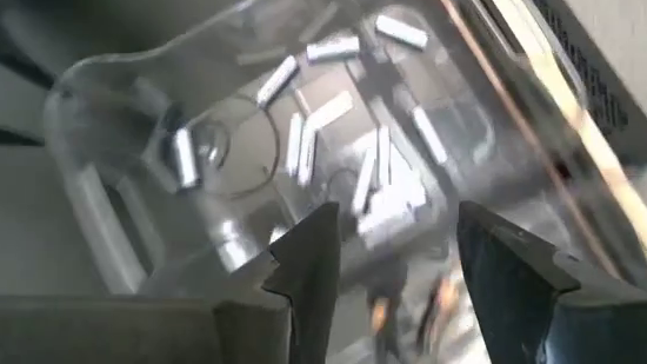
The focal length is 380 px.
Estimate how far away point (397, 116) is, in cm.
29.1
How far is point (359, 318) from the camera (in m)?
0.267
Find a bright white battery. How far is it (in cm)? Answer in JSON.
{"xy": [340, 47], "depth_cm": 30.3}
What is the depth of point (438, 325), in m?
0.264
